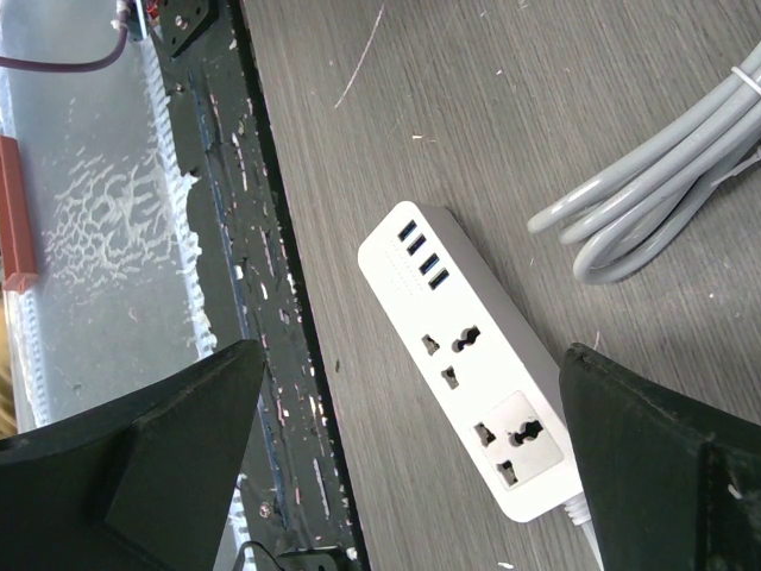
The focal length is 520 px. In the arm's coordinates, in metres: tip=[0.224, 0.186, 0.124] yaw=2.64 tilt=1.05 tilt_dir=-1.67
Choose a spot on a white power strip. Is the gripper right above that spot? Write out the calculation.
White power strip: pixel (480, 356)
Where the gripper would land: (543, 340)
Offset right in the picture: about -0.021 m
Offset up in the picture: about -0.007 m
Picture right, in the arm's axes = (cos(yaw), sin(yaw)) = (cos(2.64), sin(2.64)) = (-0.877, 0.481)
Picture up, in the arm's axes = (-sin(yaw), cos(yaw)) = (-0.481, -0.877)
Move = offset right * picture right + offset up * picture up = -0.021 * (-0.877, 0.481) + (-0.007) * (-0.481, -0.877) = (0.022, -0.004) m
Goal = tip + move = (0.224, 0.186) + (0.022, -0.004) = (0.246, 0.182) m
Distance to move = sqrt(0.022^2 + (-0.004)^2) = 0.022 m
Lined up (within 0.02 m)? 0.022 >= 0.02, so no
